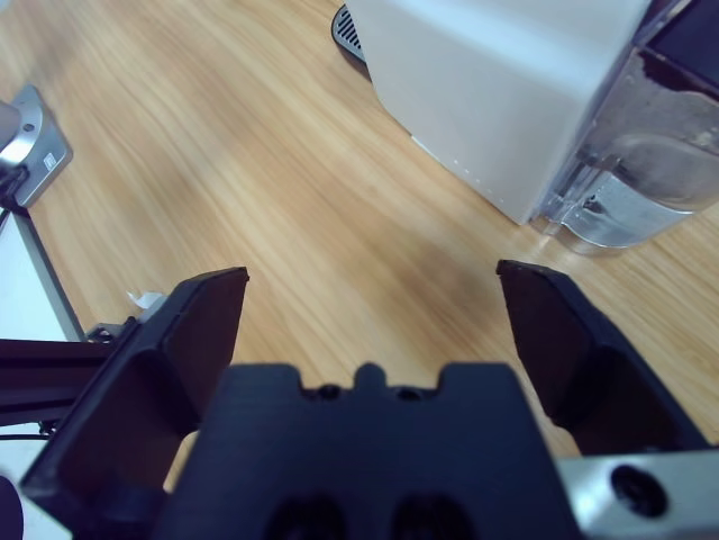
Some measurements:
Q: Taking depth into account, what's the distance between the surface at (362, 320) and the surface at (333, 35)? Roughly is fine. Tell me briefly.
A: Straight line: 271 mm.
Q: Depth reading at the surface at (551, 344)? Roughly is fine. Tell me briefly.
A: 94 mm from the camera.
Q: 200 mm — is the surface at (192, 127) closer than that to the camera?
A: No.
